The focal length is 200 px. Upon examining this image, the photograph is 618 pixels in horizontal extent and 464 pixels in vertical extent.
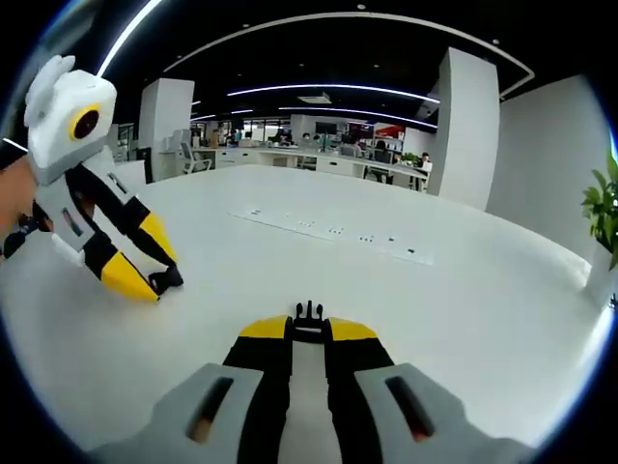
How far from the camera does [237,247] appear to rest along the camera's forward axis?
0.224m

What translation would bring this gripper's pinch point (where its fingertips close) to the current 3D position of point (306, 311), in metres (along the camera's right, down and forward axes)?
(-0.012, 0.002, 0.018)

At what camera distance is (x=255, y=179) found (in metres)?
0.566

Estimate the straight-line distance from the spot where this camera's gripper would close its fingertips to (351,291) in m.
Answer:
0.055

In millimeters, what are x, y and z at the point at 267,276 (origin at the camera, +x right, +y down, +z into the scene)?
(-37, 39, 185)

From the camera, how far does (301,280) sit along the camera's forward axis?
0.603ft

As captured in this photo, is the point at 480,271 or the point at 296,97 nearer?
the point at 480,271

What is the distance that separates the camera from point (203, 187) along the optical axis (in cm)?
46.0

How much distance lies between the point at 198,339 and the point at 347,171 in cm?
213.7

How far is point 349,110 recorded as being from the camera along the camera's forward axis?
4.386 meters

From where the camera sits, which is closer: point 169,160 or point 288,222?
point 288,222

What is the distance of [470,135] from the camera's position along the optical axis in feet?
5.902

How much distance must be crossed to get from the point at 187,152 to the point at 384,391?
142.49 inches

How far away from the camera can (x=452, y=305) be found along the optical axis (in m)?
0.155

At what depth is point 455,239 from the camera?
0.303 m

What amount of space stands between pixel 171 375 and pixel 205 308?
64 mm

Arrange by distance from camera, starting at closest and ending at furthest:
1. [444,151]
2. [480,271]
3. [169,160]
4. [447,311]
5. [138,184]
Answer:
[447,311] → [480,271] → [138,184] → [444,151] → [169,160]

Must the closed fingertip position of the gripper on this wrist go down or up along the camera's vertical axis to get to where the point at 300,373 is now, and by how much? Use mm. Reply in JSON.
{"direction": "down", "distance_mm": 28}

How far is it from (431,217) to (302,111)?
200.86 inches

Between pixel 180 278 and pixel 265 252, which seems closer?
pixel 180 278

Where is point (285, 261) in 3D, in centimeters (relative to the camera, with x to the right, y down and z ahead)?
(-2.3, 2.7, 21.0)

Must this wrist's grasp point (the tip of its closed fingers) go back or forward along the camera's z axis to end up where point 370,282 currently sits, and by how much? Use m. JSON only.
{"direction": "forward", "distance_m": 0.060}

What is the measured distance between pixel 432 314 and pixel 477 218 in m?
0.537

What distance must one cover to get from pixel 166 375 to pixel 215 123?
6.088 m

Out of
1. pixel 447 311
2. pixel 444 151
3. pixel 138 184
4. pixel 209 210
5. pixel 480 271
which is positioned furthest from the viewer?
pixel 444 151

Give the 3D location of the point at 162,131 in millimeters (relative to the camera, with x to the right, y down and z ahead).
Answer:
(-3150, -2240, 3212)

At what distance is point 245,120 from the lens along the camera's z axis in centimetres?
462.2
